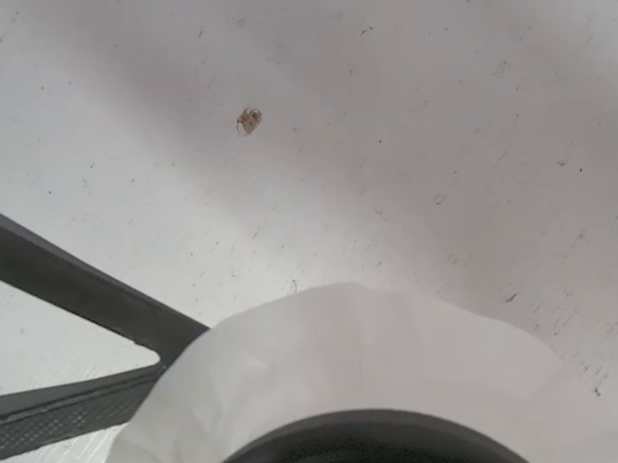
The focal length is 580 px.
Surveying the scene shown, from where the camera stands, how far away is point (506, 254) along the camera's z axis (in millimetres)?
265

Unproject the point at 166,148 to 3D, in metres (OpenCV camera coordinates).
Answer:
(-0.068, -0.034, 0.296)

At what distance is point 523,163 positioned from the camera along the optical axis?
0.890 ft

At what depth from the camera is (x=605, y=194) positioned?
26.4 centimetres

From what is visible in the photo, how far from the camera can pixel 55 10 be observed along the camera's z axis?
31.7cm

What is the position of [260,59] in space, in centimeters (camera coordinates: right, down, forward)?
(-2.3, -7.2, 29.7)

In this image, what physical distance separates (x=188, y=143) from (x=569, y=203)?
0.178m

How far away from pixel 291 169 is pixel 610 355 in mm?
163

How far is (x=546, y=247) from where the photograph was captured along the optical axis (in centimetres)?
26.3

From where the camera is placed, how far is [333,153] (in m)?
0.284

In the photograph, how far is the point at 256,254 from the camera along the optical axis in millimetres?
281

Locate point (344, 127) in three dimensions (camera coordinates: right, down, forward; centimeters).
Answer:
(1.7, -4.2, 28.6)

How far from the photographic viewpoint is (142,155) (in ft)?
0.975

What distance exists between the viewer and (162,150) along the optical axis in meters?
0.296
